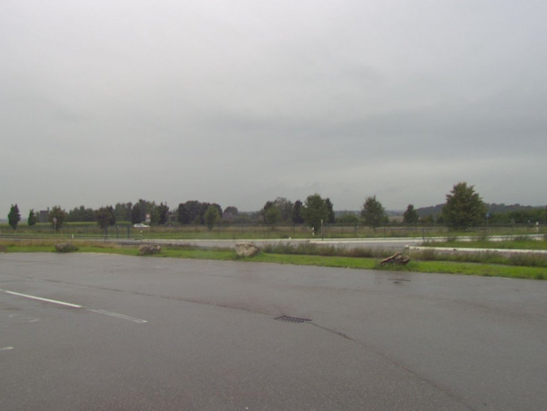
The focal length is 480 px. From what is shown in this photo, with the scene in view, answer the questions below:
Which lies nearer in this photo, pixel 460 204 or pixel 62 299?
pixel 62 299

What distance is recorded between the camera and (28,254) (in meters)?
24.2

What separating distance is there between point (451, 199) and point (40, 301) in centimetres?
5510

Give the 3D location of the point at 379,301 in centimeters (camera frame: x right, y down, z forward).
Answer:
(182, 164, 883)

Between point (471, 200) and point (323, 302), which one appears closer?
point (323, 302)

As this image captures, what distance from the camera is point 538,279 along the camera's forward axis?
1119cm

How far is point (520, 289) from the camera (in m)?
9.81

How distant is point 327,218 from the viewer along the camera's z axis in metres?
56.0

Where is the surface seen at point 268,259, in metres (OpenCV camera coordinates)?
(-0.23, 1.87, 17.35)

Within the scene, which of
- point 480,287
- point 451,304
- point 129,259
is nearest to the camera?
point 451,304

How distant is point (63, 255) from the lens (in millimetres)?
23680

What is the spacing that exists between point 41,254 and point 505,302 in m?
22.6

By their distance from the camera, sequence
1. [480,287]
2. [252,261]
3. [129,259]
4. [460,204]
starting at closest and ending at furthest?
[480,287], [252,261], [129,259], [460,204]

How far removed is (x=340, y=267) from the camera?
14.8 metres

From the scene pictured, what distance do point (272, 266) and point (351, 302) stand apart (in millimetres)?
7233

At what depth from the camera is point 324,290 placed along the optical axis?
32.9 feet

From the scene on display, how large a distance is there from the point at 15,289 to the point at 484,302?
9837 millimetres

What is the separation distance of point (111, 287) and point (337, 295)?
5.44m

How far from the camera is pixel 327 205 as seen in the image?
55.3 m

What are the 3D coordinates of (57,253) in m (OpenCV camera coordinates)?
(-11.57, 2.47, 24.55)

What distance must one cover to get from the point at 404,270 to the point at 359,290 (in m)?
4.10

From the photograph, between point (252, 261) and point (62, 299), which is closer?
point (62, 299)

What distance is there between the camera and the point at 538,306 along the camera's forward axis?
795cm
